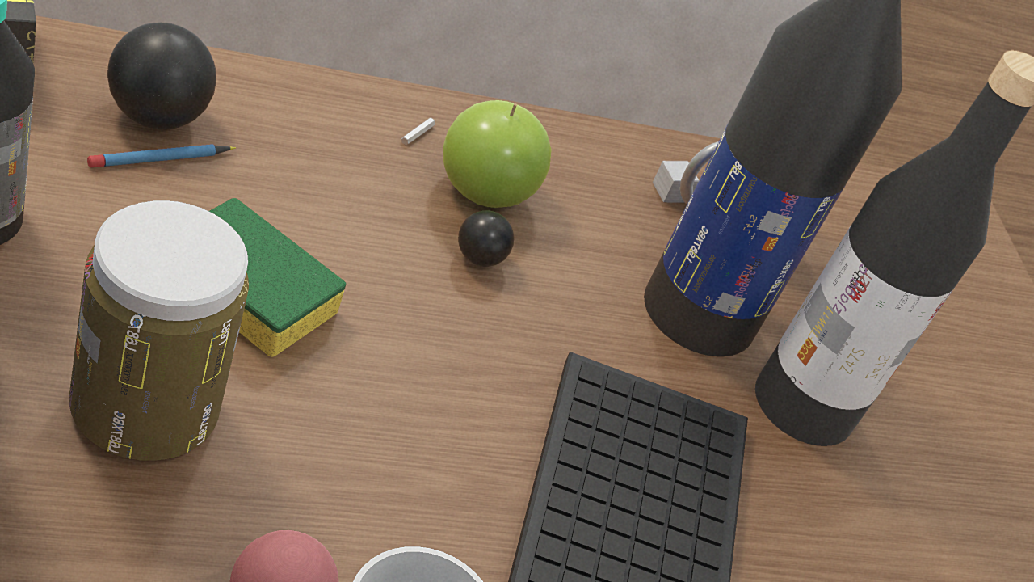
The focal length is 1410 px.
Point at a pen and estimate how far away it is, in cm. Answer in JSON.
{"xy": [155, 155], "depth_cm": 97.7}
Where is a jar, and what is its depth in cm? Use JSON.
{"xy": [157, 329], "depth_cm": 72.5}
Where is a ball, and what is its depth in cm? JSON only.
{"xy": [485, 238], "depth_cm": 97.8}
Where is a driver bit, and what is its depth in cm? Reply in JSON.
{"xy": [418, 131], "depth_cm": 108.5}
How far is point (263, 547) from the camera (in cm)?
72.4
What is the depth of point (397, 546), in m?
0.813
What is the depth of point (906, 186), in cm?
85.7
